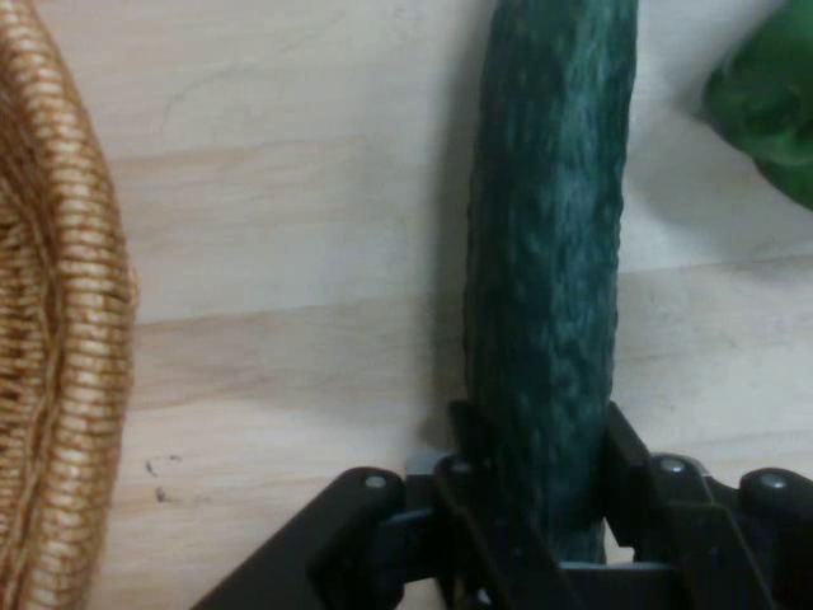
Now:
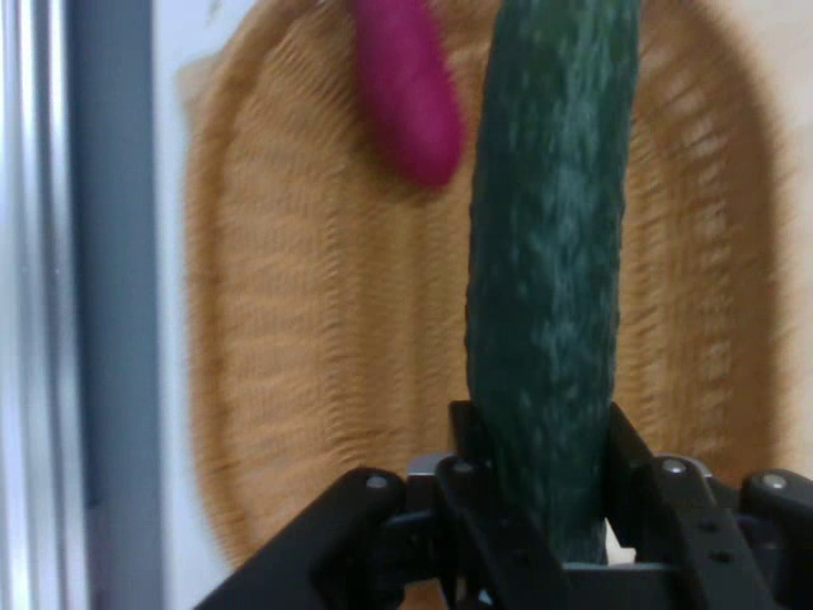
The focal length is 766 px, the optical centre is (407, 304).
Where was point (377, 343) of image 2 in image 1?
out of view
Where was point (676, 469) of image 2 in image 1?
on the gripper
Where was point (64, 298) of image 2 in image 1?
out of view
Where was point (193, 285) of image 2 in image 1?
out of view
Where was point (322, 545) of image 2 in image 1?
on the gripper
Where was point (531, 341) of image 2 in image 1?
moved
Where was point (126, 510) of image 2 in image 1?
out of view
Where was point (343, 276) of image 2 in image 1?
out of view
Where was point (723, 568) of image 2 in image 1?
on the gripper
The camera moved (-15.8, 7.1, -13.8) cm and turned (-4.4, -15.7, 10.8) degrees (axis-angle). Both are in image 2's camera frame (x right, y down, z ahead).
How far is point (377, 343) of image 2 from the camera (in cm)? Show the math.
Match in image 1: out of view, so can't triangulate
Depth by eye ≈ 39.9 cm
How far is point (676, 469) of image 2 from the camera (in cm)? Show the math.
Match in image 1: it moves with the camera, so can't triangulate
Depth by eye ≈ 13.3 cm
